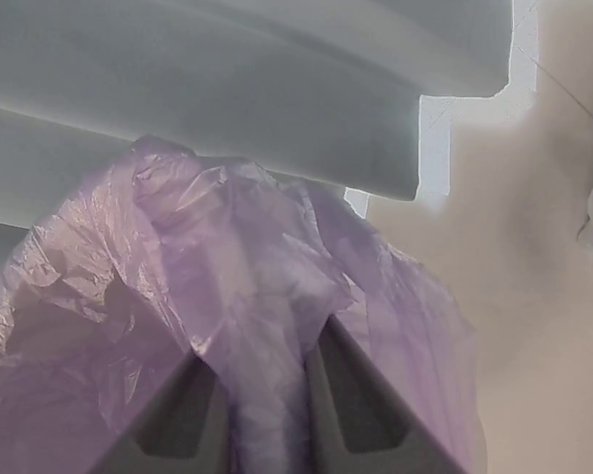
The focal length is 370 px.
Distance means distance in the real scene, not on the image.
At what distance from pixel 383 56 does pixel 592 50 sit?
0.24 m

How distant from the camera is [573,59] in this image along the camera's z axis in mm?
324

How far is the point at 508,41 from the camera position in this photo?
34.8 centimetres

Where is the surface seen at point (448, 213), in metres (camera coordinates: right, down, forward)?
(0.195, -0.023, 0.470)

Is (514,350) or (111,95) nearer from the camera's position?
(111,95)

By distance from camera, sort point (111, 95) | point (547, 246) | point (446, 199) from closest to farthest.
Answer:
1. point (111, 95)
2. point (547, 246)
3. point (446, 199)

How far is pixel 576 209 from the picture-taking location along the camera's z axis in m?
0.33

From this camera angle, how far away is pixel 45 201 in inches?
15.13

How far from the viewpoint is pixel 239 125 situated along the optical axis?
0.34 metres

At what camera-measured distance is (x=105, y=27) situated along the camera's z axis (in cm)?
25.6

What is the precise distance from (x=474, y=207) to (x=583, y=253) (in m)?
0.14

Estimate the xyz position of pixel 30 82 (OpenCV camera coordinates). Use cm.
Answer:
(-21.8, -11.2, 24.2)

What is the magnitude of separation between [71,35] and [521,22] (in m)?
0.50

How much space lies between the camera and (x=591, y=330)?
0.32m

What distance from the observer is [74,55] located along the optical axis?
0.829ft

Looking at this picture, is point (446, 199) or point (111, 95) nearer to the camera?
point (111, 95)

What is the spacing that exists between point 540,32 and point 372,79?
0.718 ft

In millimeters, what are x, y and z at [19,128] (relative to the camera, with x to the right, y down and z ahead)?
(-309, -101, 342)

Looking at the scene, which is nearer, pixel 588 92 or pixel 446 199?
pixel 588 92

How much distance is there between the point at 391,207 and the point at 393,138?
131 millimetres

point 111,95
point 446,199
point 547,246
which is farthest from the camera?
point 446,199

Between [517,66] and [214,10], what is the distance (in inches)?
14.30

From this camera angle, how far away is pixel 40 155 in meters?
0.36
